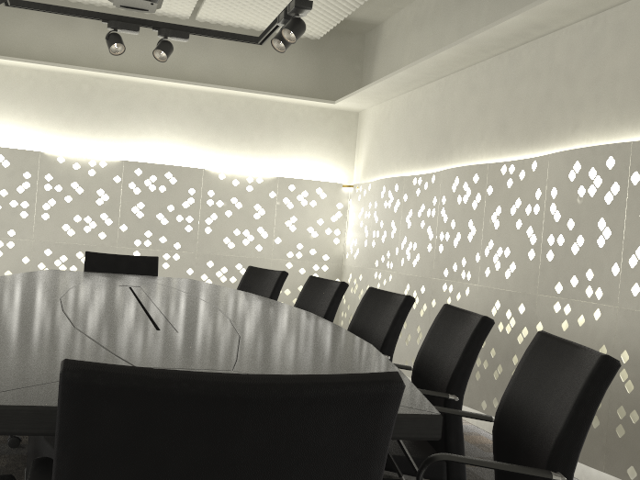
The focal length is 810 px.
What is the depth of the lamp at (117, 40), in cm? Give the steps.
Edges: (106, 34), (138, 33)
Physical span ≈ 17.8 cm
Span in pixels = √((138 - 106)² + (34 - 33)²) = 32 px
Depth = focal length · physical span / span in pixels = 810 · 17.8 / 32 = 450.6 cm
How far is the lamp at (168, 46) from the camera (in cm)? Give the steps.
Edges: (170, 29), (162, 62)
Physical span ≈ 19.8 cm
Span in pixels = √((170 - 162)² + (62 - 29)²) = 34 px
Depth = focal length · physical span / span in pixels = 810 · 19.8 / 34 = 471.7 cm
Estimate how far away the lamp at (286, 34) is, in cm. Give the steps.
Edges: (295, 17), (278, 52)
Physical span ≈ 20.0 cm
Span in pixels = √((295 - 278)² + (52 - 17)²) = 39 px
Depth = focal length · physical span / span in pixels = 810 · 20.0 / 39 = 415.4 cm
